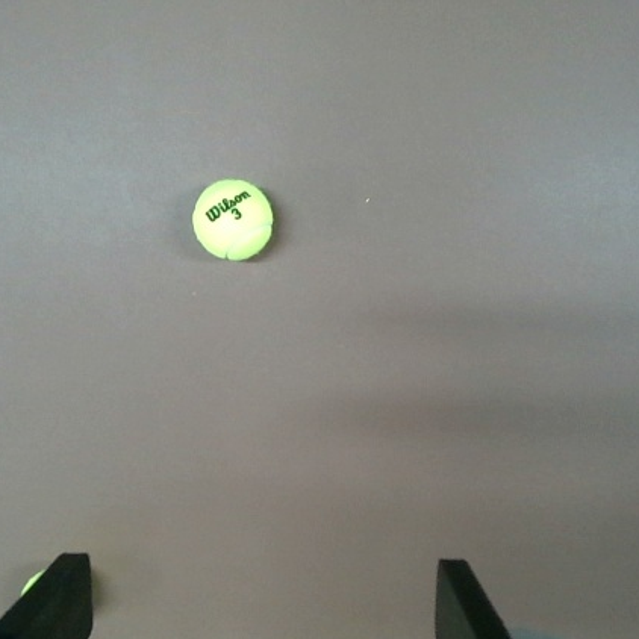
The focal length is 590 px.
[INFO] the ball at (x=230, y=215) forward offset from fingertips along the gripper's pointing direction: 33 centimeters
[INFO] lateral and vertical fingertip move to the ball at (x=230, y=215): Left: 5 centimeters / up: 16 centimeters
